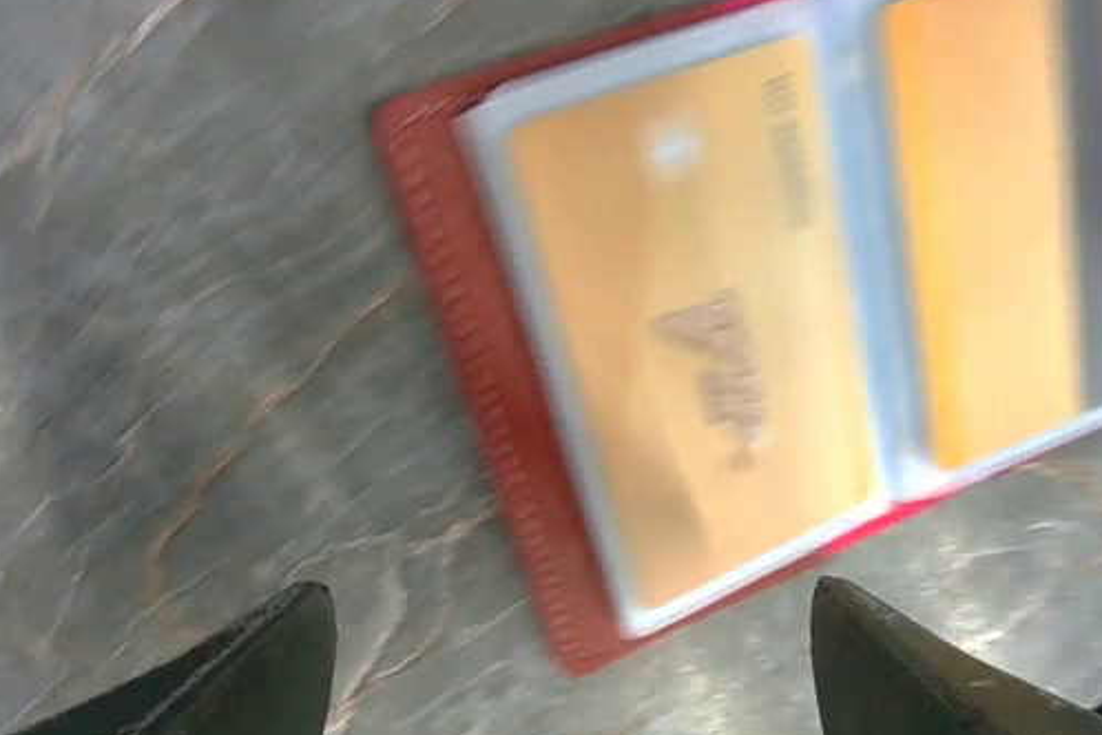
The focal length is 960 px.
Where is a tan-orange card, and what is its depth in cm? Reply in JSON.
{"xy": [673, 178], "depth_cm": 14.8}
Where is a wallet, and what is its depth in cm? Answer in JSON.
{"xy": [804, 215], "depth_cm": 15.8}
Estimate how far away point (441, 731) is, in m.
0.177
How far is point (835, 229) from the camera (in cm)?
16.1
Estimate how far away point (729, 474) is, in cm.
16.9
